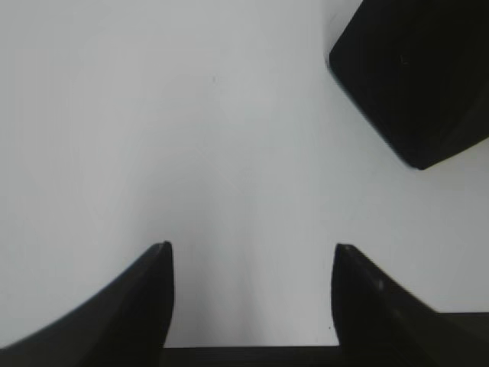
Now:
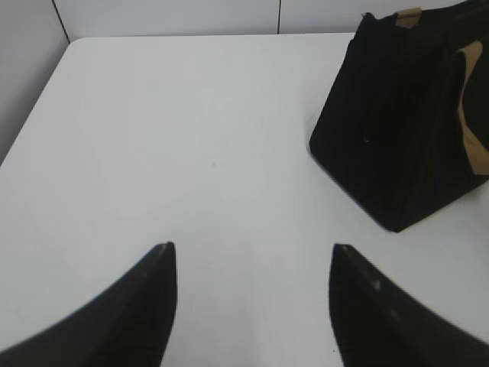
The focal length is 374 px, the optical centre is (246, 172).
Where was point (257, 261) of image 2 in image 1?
[262, 202]
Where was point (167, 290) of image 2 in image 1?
on the gripper
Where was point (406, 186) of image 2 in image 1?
[447, 125]
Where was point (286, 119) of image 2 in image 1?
[301, 19]
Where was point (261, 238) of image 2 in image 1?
[268, 175]
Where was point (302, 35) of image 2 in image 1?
out of view
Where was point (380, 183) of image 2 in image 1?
[413, 117]
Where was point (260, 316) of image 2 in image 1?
[264, 264]
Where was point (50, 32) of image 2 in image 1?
out of view
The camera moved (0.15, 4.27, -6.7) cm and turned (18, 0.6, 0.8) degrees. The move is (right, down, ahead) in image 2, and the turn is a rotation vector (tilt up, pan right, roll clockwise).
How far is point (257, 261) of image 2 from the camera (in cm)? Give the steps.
Match in image 1: (262, 202)
Lens distortion: small
Without the rotation = (262, 202) rotated by (-18, -0.6, -0.8) degrees = (260, 327)
Disparity in y = 327 − 261 = 66 px
Pixels from centre = 327 − 172 = 155 px
Depth = (focal length × move down − pixels from centre × move ahead) ÷ disparity = (374 × 4.27 − 155 × (-6.7)) ÷ 66 = (1596.98 − (-1038.5)) ÷ 66 = 2635.48 ÷ 66 = 39.9 cm
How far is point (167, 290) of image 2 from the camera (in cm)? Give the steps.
Match in image 1: it moves with the camera, so can't triangulate
Estimated depth ≈ 10.8 cm
